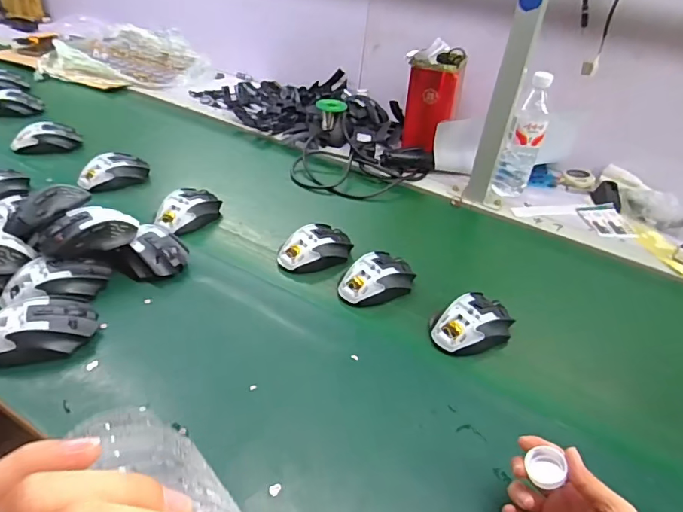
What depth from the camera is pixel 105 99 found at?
1139 mm

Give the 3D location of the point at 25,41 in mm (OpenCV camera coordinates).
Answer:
(-895, -607, 1365)

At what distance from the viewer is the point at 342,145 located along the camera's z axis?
1.008 metres

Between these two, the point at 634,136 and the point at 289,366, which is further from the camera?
the point at 634,136

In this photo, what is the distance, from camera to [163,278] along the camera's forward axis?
2.085 feet

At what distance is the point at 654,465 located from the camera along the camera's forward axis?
0.513m

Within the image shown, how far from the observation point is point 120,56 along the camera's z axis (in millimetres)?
1312

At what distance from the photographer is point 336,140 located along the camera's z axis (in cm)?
100.9

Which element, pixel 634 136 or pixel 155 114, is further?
pixel 155 114

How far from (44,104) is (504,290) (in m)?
1.026

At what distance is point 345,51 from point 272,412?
3.139ft

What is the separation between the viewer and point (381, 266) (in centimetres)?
65.4

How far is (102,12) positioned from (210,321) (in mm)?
1410

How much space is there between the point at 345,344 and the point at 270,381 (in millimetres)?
101

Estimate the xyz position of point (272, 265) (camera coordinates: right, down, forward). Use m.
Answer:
(-0.097, 0.013, 0.682)

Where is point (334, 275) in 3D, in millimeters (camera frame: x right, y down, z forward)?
(-10, 28, 684)

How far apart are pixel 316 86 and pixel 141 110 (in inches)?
16.85

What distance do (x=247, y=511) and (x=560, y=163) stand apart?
96.8cm

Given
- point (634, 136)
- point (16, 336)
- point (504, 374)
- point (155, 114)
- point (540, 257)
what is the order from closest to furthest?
point (16, 336), point (504, 374), point (540, 257), point (634, 136), point (155, 114)

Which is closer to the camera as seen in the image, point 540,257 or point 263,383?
point 263,383

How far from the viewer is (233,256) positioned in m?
0.697

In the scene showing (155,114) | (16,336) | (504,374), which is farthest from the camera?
(155,114)

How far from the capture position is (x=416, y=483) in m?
0.443
